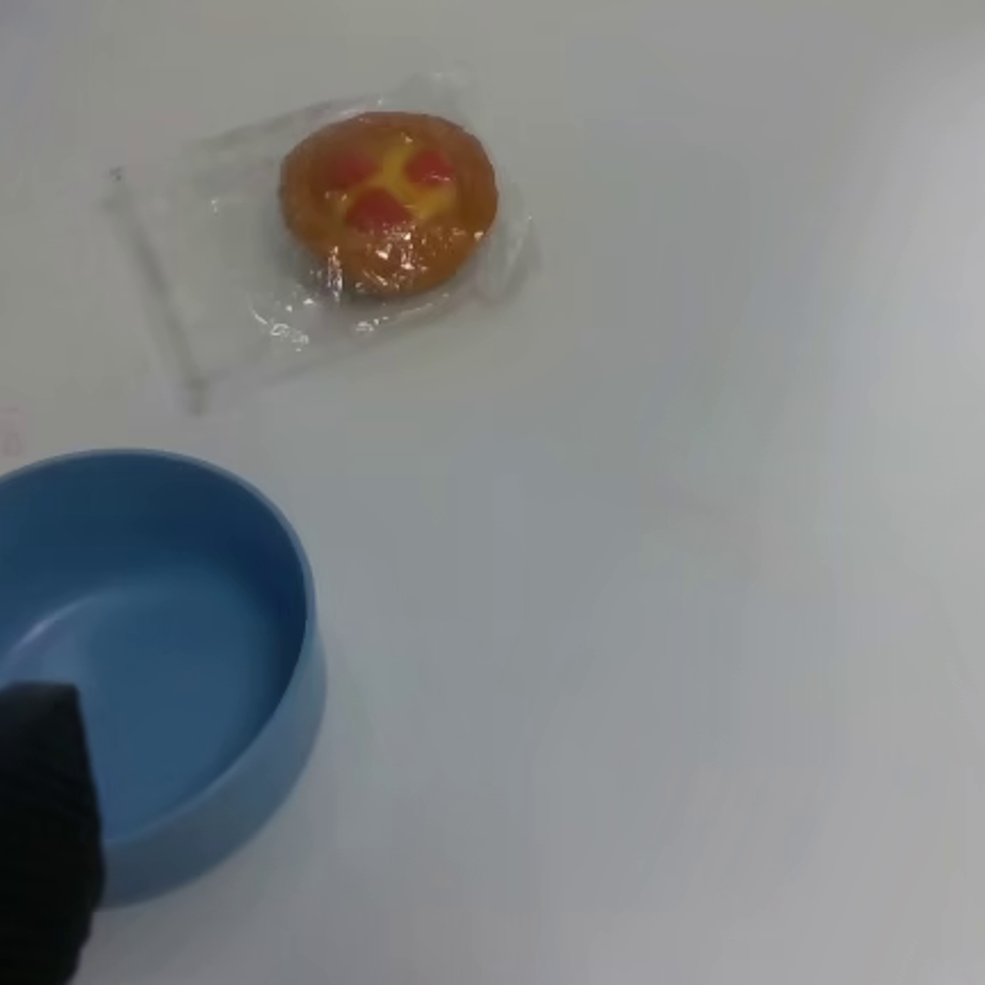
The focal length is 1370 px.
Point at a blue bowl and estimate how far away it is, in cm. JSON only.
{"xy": [117, 646], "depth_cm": 38.8}
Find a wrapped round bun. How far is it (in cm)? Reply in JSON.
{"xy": [388, 197], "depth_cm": 45.9}
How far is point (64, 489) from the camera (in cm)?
36.5
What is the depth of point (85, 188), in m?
0.502
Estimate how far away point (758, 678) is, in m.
0.394
